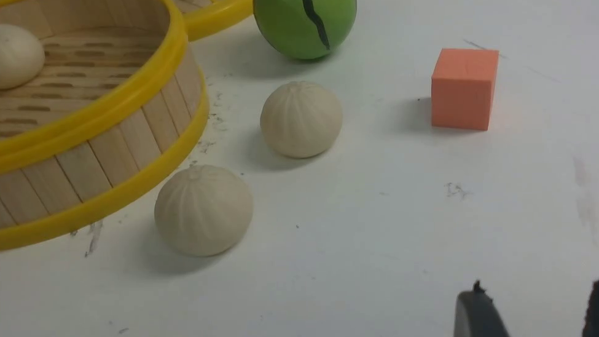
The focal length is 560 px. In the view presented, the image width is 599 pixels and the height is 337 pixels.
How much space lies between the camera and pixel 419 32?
1.422 ft

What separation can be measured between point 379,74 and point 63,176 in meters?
0.218

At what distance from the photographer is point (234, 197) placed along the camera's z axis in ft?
0.946

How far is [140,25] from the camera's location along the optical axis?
17.75 inches

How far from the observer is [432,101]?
0.329 m

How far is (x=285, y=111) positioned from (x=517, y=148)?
5.25 inches

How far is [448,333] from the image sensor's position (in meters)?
0.233

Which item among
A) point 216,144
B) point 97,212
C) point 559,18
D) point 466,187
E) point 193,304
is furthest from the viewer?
point 559,18

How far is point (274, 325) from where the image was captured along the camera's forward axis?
0.255 m

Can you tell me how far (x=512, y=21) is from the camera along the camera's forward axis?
417mm

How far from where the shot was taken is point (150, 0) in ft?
1.404

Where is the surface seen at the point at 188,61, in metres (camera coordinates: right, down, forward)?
(-0.072, -0.069, 0.371)

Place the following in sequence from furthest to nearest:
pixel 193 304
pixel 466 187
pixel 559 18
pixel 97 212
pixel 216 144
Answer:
pixel 559 18, pixel 216 144, pixel 97 212, pixel 466 187, pixel 193 304

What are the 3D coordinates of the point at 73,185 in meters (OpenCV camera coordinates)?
(-0.127, 0.010, 0.318)

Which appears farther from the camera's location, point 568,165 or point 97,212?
point 97,212

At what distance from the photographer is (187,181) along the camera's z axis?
0.288m

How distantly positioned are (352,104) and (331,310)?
16.5cm

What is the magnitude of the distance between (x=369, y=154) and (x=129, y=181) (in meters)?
0.145

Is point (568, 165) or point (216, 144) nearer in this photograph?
point (568, 165)

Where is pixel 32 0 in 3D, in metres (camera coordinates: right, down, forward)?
(-0.208, -0.130, 0.451)

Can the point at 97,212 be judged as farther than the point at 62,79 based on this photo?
No

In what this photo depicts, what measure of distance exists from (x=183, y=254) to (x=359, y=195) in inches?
3.99

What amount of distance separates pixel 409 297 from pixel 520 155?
112mm
